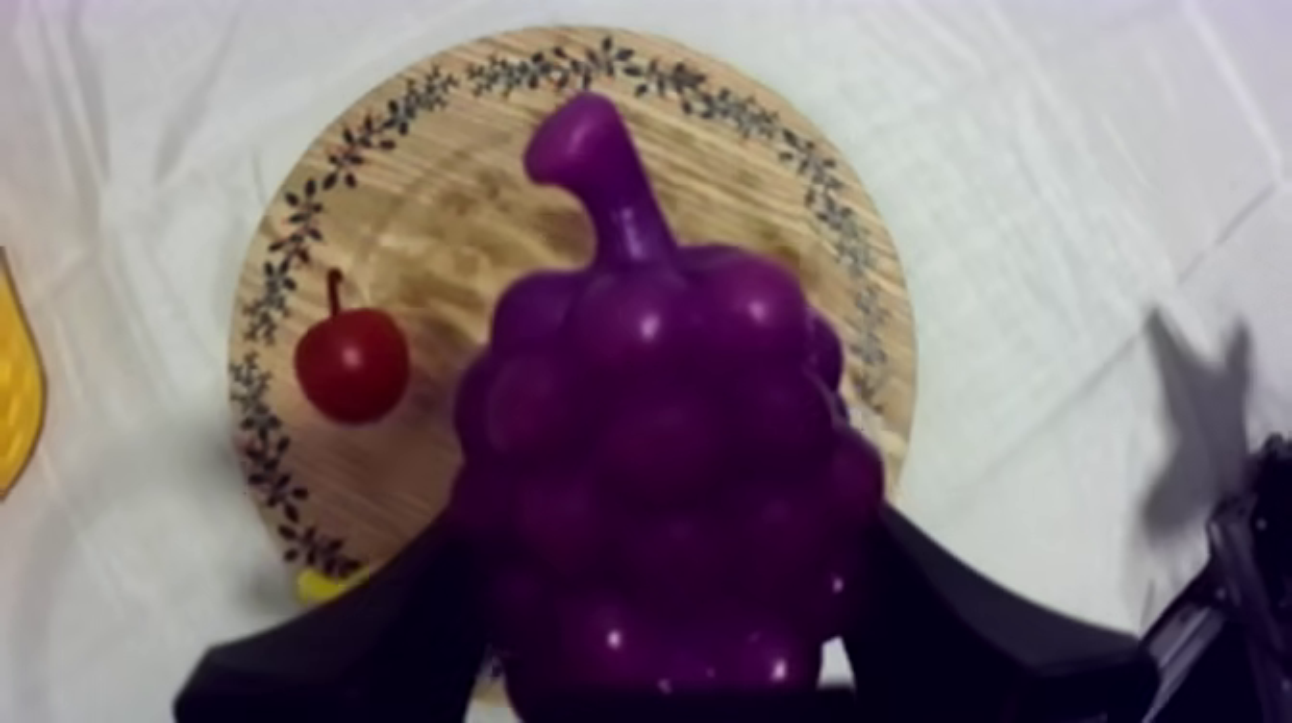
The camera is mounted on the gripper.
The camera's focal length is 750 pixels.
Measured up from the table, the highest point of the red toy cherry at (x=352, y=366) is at 4.5 centimeters.
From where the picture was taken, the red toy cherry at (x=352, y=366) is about 28.4 centimeters away.
